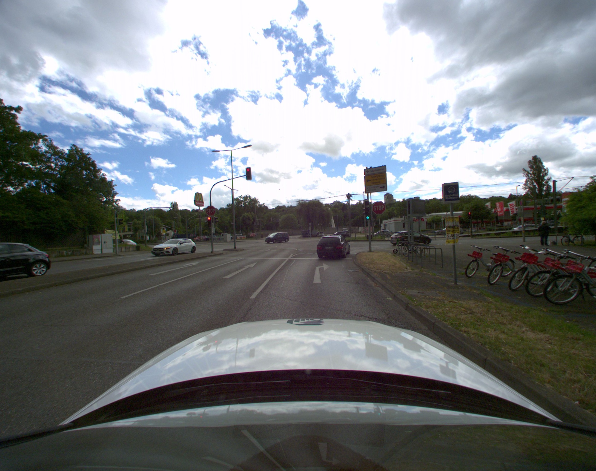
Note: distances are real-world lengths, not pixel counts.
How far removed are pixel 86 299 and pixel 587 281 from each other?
35.8ft

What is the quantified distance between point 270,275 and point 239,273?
1432 millimetres

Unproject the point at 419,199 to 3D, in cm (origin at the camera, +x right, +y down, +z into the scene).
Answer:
(865, -251, 1641)

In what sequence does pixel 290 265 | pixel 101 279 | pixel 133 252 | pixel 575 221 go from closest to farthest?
pixel 101 279 → pixel 290 265 → pixel 575 221 → pixel 133 252

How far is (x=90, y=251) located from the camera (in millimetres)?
19520

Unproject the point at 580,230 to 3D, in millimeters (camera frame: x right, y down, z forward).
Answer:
(20800, -286, 16666)

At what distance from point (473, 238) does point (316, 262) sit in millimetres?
24663

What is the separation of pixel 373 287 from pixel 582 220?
16572 millimetres

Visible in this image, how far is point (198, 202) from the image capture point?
2732 inches

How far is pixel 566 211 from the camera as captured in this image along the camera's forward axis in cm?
1643

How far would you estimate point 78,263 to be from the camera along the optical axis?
14136mm

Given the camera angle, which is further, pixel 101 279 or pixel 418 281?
pixel 101 279

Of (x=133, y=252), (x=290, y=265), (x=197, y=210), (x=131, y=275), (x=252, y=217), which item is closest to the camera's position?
(x=131, y=275)

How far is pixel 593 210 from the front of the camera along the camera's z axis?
13.2m

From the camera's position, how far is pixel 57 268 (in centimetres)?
954

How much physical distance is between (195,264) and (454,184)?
1236 cm

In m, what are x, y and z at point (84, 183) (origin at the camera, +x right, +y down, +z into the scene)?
(-21.00, -4.87, 21.53)

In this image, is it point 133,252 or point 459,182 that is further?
point 133,252

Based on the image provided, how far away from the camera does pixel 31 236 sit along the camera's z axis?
16.3 meters

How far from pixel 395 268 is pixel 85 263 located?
702 inches

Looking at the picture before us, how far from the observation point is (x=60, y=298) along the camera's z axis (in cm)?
552

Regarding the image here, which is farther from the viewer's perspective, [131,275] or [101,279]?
[131,275]

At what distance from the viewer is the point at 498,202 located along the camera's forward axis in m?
55.9
